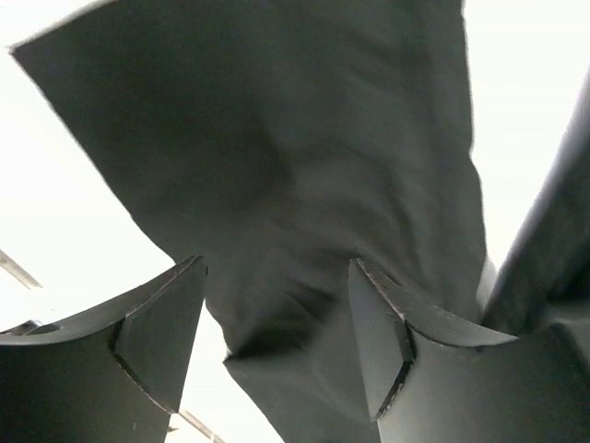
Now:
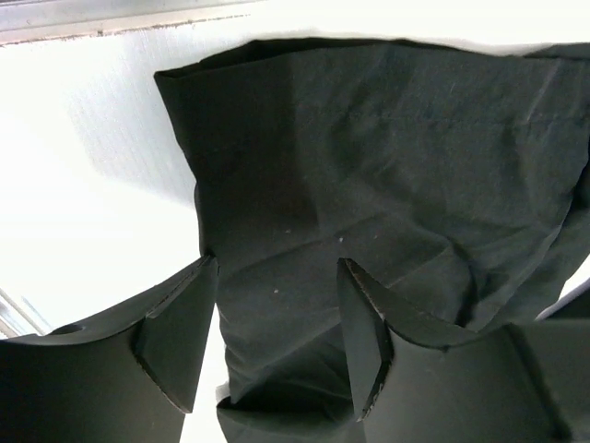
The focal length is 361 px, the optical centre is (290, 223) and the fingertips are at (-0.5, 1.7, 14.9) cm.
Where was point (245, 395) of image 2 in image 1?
[241, 348]
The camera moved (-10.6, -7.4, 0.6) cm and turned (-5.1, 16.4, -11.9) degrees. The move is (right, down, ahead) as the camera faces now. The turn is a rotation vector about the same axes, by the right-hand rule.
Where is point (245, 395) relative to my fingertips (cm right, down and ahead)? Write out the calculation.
Same point in image 1: (241, 348)
Lens distortion: small
Without the rotation = (241, 348) rotated by (5.1, -16.4, 11.9) degrees = (108, 298)
Parallax in x = 108 - 245 = -137 px
Pixels from centre = 108 - 290 = -182 px
Depth = (focal length × move right - pixels from centre × move ahead) / parallax = (361 × (-10.6) - (-182) × 0.6) / (-137) = (-3826.6 - (-109.2)) / (-137) = -3717.4 / (-137) = 27.1 cm
Right of the camera = (x - centre x) × depth / focal length = (245 - 290) × 27.1 / 361 = -3.4 cm
Down from the camera = (y - centre y) × depth / focal length = (395 - 223) × 27.1 / 361 = 12.9 cm
Offset = (right, down, depth) - fingertips = (-3.4, 12.9, 27.1) - (-0.5, 1.7, 14.9) = (-2.9, 11.2, 12.2) cm
Would the fingertips close on that exact spot? no
